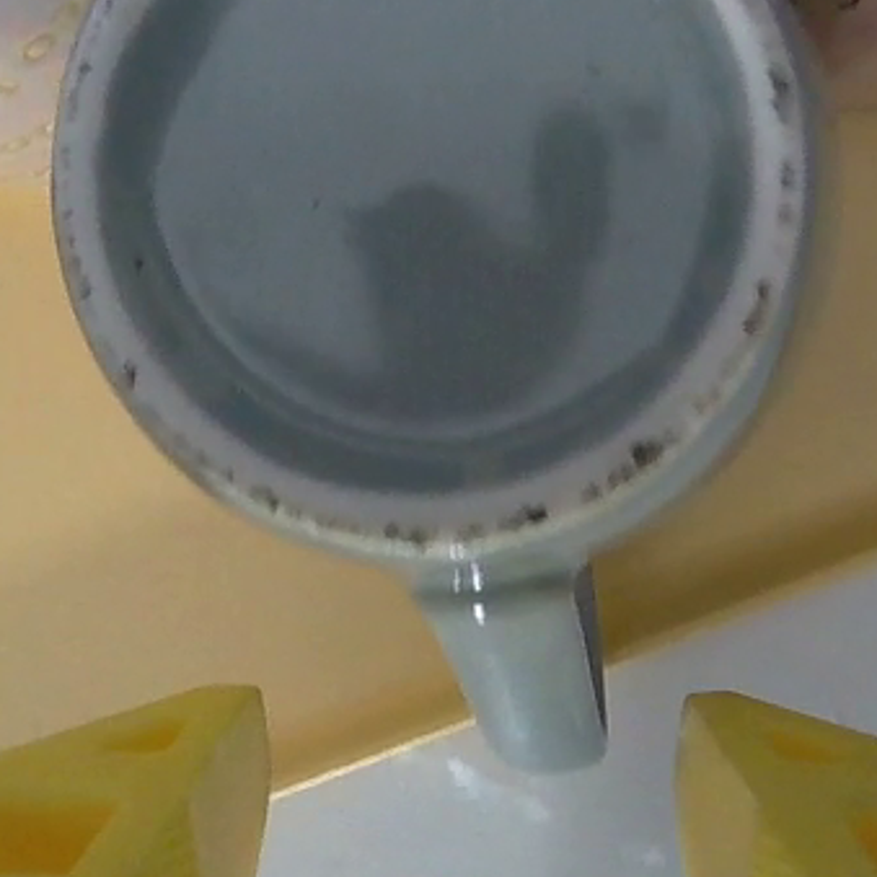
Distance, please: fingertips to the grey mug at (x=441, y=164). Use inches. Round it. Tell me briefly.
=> Looks like 2 inches.
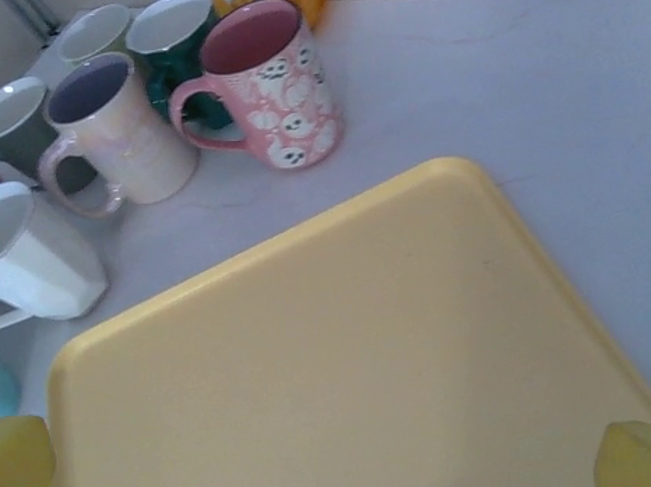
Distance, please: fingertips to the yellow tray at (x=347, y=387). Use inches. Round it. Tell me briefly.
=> Looks like 11 inches.
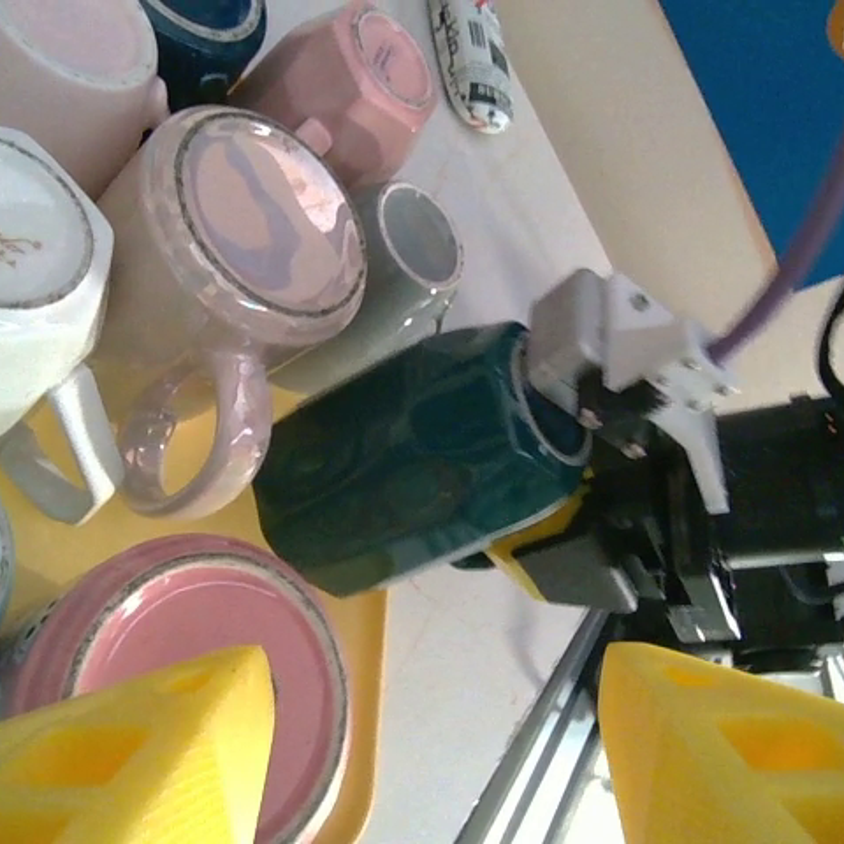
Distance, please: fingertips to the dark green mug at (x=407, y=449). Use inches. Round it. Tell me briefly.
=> Looks like 6 inches.
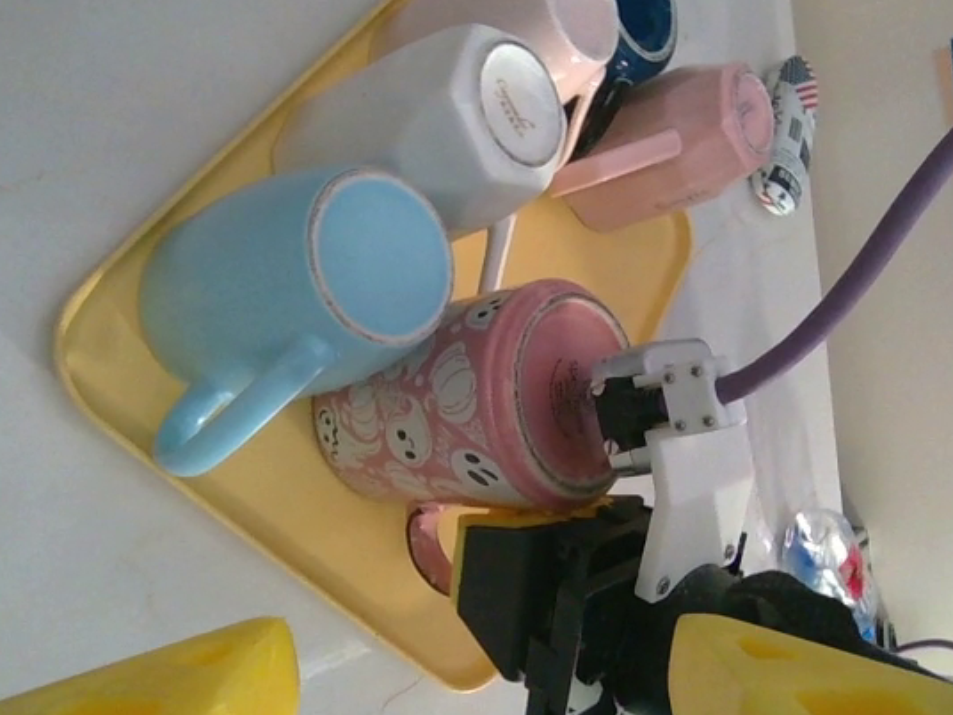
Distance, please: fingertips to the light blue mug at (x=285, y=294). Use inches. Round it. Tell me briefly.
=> Looks like 6 inches.
